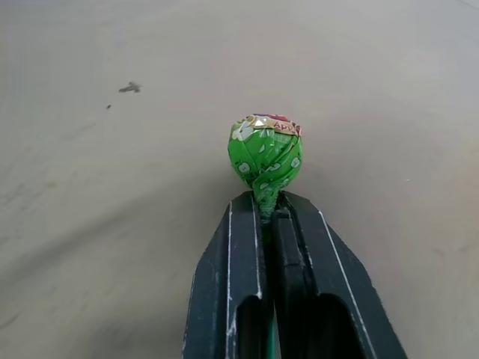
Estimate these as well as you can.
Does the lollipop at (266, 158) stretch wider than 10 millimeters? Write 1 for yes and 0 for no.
1
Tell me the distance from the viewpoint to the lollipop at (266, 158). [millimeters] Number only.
85
